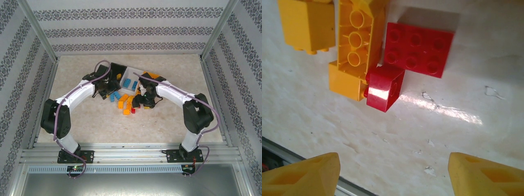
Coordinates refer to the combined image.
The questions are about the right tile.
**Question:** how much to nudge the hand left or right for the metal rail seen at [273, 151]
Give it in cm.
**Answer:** 25.6 centimeters to the left

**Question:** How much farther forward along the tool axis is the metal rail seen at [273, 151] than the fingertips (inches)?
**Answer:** 7.6 inches

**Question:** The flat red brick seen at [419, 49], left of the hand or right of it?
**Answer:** right

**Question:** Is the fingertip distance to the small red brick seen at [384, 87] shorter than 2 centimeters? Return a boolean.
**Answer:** false

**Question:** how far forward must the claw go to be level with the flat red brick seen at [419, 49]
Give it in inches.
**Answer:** 2.0 inches

